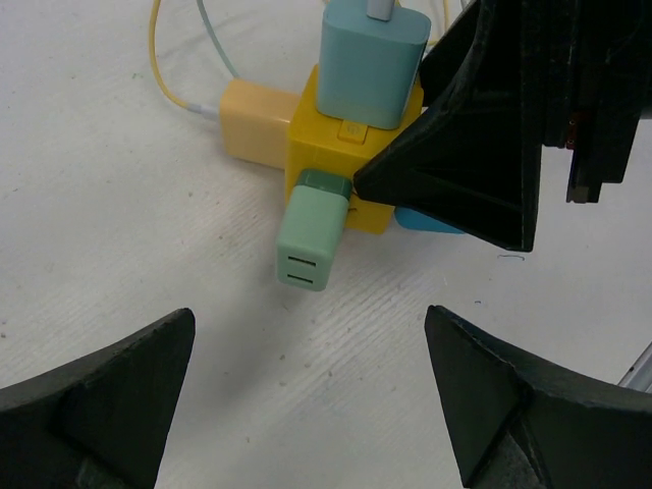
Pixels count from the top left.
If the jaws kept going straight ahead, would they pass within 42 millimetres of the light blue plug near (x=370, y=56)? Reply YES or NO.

NO

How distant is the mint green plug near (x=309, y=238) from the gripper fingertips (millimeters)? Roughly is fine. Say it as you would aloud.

thirty-four millimetres

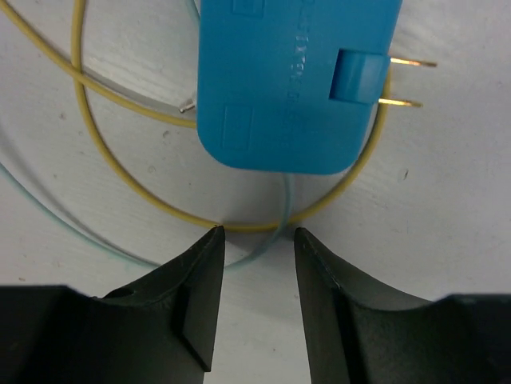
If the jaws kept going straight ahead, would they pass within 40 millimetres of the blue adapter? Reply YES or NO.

NO

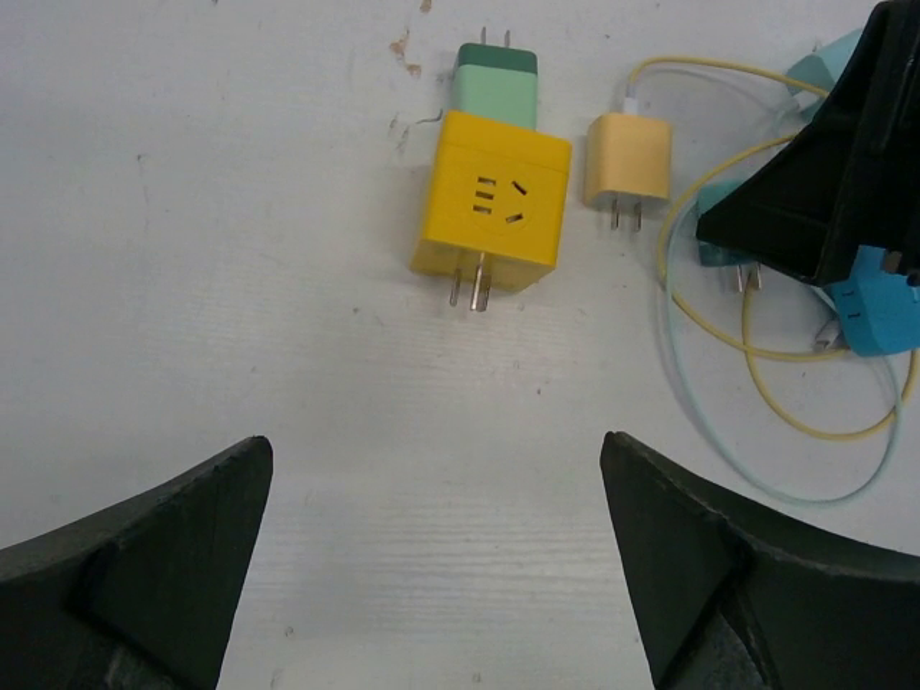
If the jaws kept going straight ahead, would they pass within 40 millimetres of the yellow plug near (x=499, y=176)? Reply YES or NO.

YES

